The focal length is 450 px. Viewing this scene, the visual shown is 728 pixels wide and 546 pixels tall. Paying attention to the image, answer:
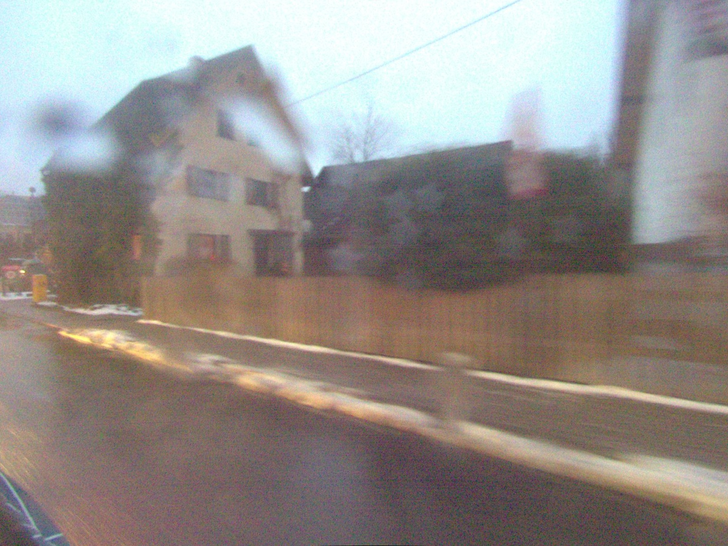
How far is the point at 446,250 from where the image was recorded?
595 centimetres

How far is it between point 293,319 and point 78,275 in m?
12.9

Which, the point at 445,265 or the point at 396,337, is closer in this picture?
the point at 445,265

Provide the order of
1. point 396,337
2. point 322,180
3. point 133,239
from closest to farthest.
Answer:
point 396,337 < point 133,239 < point 322,180

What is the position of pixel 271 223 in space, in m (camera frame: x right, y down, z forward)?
(-4.40, -2.31, 21.95)

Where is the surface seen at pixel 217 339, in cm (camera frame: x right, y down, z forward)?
(-313, 138, 980)

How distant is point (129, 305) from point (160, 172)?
4998mm

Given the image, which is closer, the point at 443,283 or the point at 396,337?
the point at 443,283

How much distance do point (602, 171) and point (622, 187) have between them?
537mm

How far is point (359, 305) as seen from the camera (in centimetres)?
723

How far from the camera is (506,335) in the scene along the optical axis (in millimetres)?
5568

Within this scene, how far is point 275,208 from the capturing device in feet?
71.9

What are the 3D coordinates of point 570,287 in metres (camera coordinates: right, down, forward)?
(2.45, 0.17, 5.33)

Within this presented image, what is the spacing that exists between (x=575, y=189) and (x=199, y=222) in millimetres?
15948

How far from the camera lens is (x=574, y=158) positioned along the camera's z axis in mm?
5621

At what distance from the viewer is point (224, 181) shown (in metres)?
19.5

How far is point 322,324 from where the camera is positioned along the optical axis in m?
7.84

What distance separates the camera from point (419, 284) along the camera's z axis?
6196 millimetres

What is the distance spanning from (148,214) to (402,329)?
13.9m

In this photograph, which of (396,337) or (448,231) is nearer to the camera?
(448,231)

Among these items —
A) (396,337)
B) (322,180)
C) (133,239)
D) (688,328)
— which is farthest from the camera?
(322,180)

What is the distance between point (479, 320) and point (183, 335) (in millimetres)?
7218

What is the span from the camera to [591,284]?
496cm
